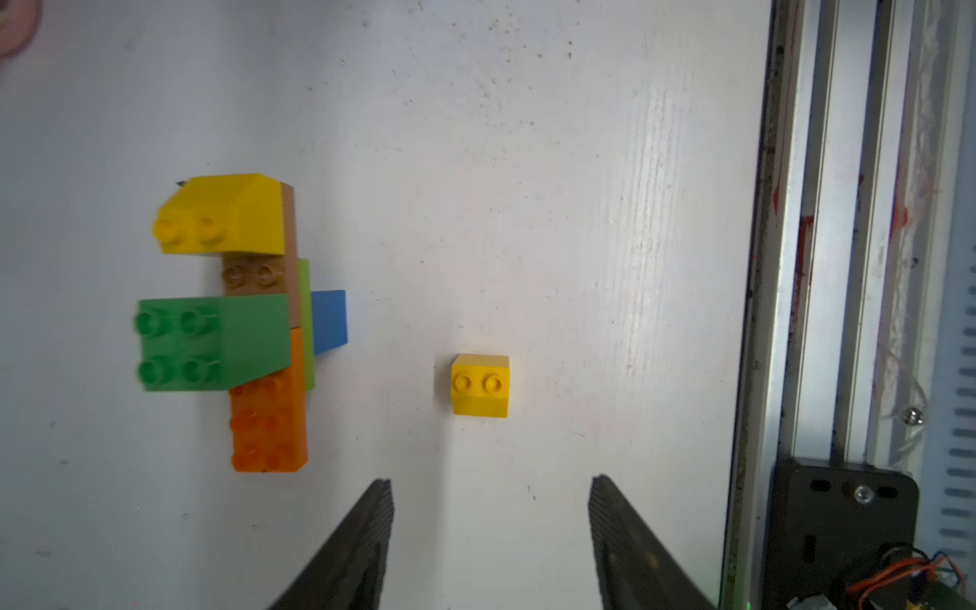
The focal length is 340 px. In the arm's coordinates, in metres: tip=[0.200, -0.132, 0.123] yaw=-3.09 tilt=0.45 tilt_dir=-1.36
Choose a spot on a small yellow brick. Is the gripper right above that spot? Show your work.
Small yellow brick: pixel (480, 387)
Going straight down, the gripper lands at: (499, 396)
Error right in the image ≈ -0.010 m
Error up in the image ≈ 0.005 m
Image right, in the arm's axes = (cos(yaw), sin(yaw)) = (cos(-3.09), sin(-3.09)) = (-0.999, -0.052)
Image up, in the arm's axes = (-sin(yaw), cos(yaw)) = (0.052, -0.999)
Move = error right × image right + error up × image up = -0.010 × (-0.999, -0.052) + 0.005 × (0.052, -0.999) = (0.010, -0.004) m
Target = tip + move = (0.200, -0.132) + (0.010, -0.004) = (0.210, -0.136) m
Length of the move = √(0.010² + (-0.004)²) = 0.011 m
Lined up (within 0.02 m)? 0.011 < 0.02, so yes
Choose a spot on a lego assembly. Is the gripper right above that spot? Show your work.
Lego assembly: pixel (237, 316)
Going straight down, the gripper lands at: (499, 396)
Error right in the image ≈ -0.096 m
Error up in the image ≈ 0.044 m
Image right, in the arm's axes = (cos(yaw), sin(yaw)) = (cos(-3.09), sin(-3.09)) = (-0.999, -0.052)
Image up, in the arm's axes = (-sin(yaw), cos(yaw)) = (0.052, -0.999)
Move = error right × image right + error up × image up = -0.096 × (-0.999, -0.052) + 0.044 × (0.052, -0.999) = (0.098, -0.039) m
Target = tip + move = (0.200, -0.132) + (0.098, -0.039) = (0.298, -0.171) m
Length of the move = √(0.098² + (-0.039)²) = 0.105 m
Lined up (within 0.02 m)? 0.105 ≥ 0.02, so no
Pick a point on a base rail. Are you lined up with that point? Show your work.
Base rail: pixel (822, 264)
Going straight down, the gripper lands at: (499, 396)
Error right in the image ≈ 0.185 m
Error up in the image ≈ 0.066 m
Image right, in the arm's axes = (cos(yaw), sin(yaw)) = (cos(-3.09), sin(-3.09)) = (-0.999, -0.052)
Image up, in the arm's axes = (-sin(yaw), cos(yaw)) = (0.052, -0.999)
Move = error right × image right + error up × image up = 0.185 × (-0.999, -0.052) + 0.066 × (0.052, -0.999) = (-0.181, -0.076) m
Target = tip + move = (0.200, -0.132) + (-0.181, -0.076) = (0.019, -0.208) m
Length of the move = √((-0.181)² + (-0.076)²) = 0.196 m
Lined up (within 0.02 m)? 0.196 ≥ 0.02, so no
